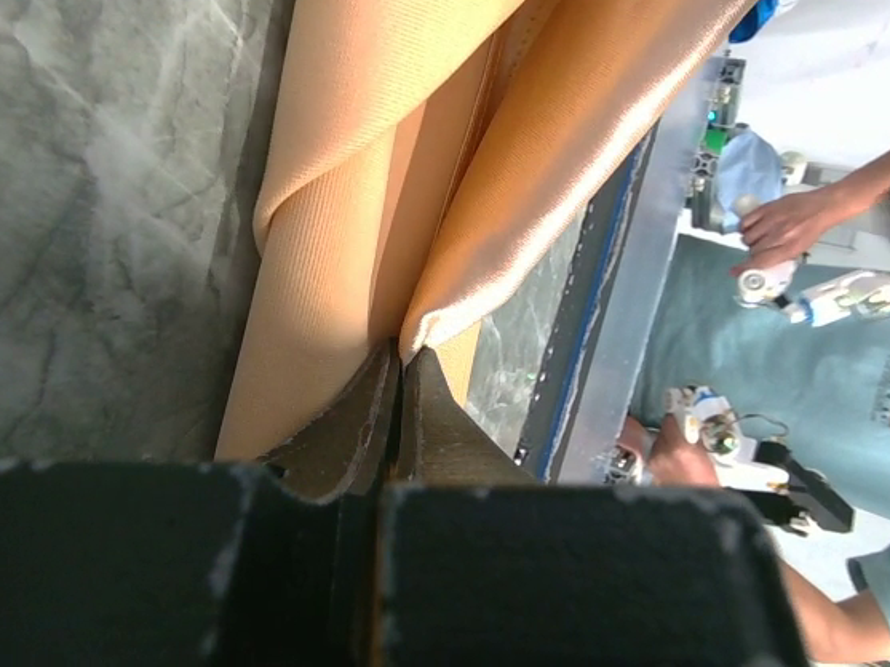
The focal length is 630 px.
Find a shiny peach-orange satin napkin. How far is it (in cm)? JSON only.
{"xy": [460, 139], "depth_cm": 13.9}
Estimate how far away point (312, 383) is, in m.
0.11
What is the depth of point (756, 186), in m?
0.99
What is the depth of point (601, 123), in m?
0.12
